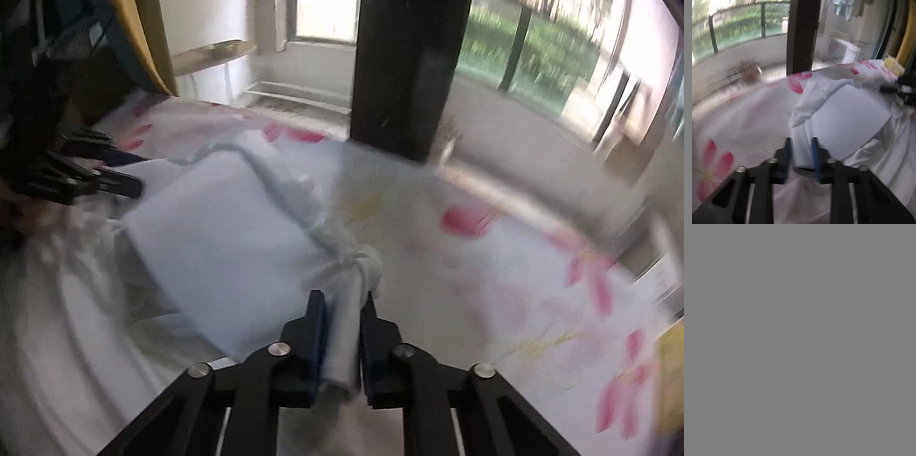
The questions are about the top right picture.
larger camera distance the surface at (796,121) or the white appliance at (844,50)	white appliance at (844,50)
larger camera distance the pale white garment at (846,117) or the surface at (728,53)	surface at (728,53)
larger camera distance the flower-printed sheet at (734,124) or the dark pillar at (801,34)	dark pillar
